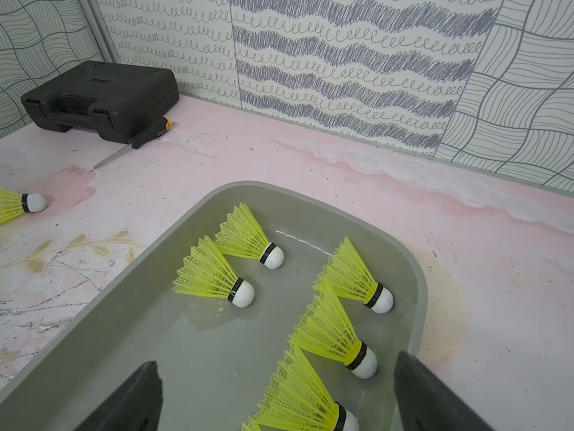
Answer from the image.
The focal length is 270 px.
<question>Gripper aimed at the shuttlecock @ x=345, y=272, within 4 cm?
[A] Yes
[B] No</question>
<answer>B</answer>
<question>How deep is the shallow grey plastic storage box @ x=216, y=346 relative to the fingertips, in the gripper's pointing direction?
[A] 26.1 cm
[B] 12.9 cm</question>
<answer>B</answer>
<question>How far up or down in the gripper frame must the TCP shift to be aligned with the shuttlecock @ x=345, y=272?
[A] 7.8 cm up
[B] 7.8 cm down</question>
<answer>B</answer>
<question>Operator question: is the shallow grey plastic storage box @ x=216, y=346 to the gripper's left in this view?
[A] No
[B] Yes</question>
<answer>B</answer>
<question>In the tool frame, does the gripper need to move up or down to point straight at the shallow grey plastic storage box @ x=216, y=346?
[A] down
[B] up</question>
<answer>A</answer>
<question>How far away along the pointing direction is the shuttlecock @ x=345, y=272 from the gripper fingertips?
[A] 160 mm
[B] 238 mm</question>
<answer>A</answer>
